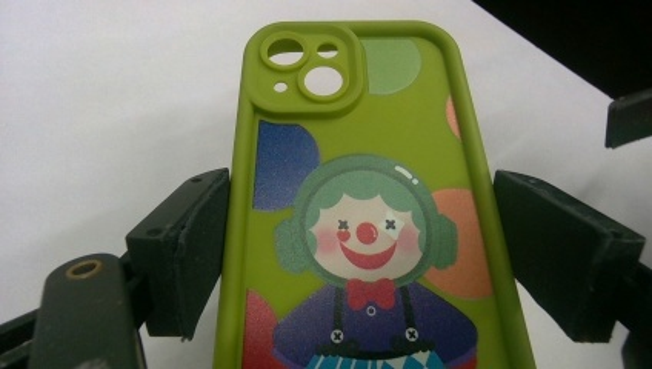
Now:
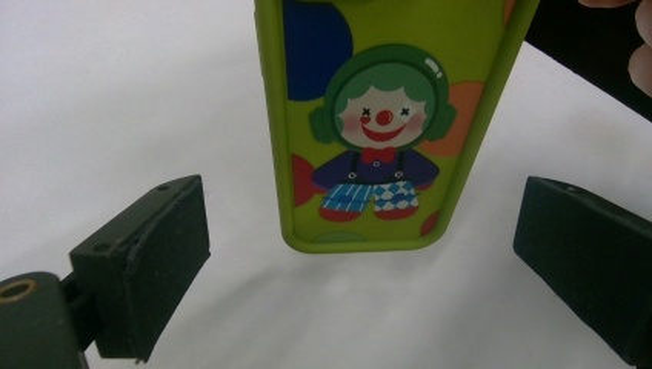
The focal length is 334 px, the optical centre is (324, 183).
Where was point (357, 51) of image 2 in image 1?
moved
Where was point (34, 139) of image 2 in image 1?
[89, 119]
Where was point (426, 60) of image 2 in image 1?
moved
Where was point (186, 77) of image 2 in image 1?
hidden
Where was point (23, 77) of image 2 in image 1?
[85, 57]
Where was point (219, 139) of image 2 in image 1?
hidden
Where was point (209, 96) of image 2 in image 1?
hidden
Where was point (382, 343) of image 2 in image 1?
out of view
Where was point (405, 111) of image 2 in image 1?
moved
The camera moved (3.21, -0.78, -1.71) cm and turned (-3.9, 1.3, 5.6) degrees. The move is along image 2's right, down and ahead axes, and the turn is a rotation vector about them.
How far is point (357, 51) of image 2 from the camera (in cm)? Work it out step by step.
Match in image 1: it moved, so can't triangulate
Estimated depth ≈ 9.6 cm
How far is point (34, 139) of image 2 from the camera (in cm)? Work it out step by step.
Match in image 1: (89, 119)
Lens distortion: small
Corrected for the turn = (89, 119) rotated by (3.9, -1.3, -5.6) degrees = (68, 118)
Parallax in x = 68 - 34 = 34 px
Pixels from centre = 68 - 324 = -256 px
Depth = (focal length * move right - pixels from centre * move ahead) / parallax = (334 * 3.21 - (-256) * (-1.71)) / 34 = (1072.14 - 437.76) / 34 = 634.38 / 34 = 18.7 cm
